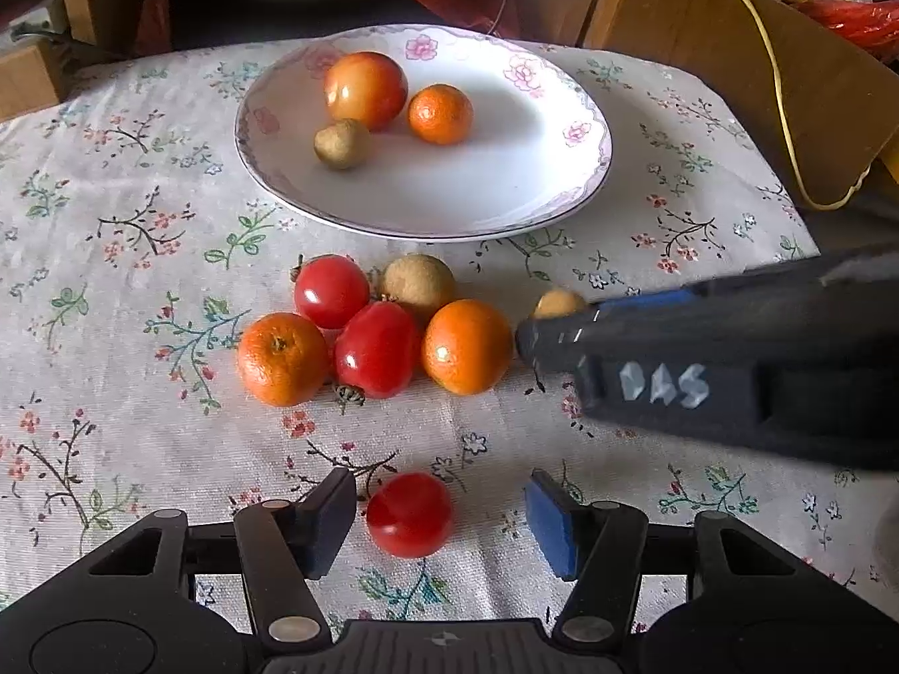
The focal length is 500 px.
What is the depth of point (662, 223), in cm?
24.3
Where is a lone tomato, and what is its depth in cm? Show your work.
Pixel: (409, 514)
Endpoints: (366, 521), (452, 509)
Size in pixels = sqrt((452 - 366)^2 + (521 - 509)^2) = 87 px
Physical size: about 2.7 cm
Distance = focal length * physical size / size in pixels = 500 * 2.7 / 87 = 15.5 cm
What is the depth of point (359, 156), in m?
0.22
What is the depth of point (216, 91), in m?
0.26
